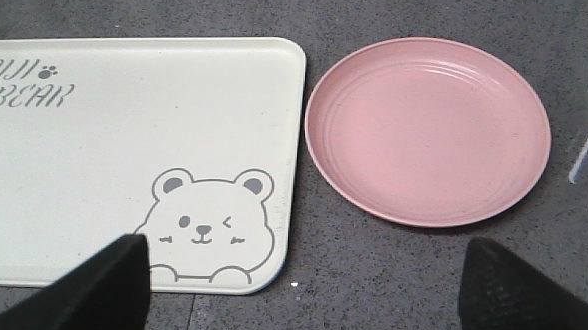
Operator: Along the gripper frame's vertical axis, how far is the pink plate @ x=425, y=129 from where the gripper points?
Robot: Shift 7.1 centimeters down.
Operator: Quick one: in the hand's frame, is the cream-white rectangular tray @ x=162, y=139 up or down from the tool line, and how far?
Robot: Move 8.5 centimeters down.
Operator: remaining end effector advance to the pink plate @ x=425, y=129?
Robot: 31.4 centimeters in the pointing direction.
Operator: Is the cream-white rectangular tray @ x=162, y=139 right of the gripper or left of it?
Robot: Left, as far as I can tell.
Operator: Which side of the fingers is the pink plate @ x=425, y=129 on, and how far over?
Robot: Something like 10.5 centimeters to the right.
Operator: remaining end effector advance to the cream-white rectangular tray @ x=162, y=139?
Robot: Around 32.8 centimeters to go.
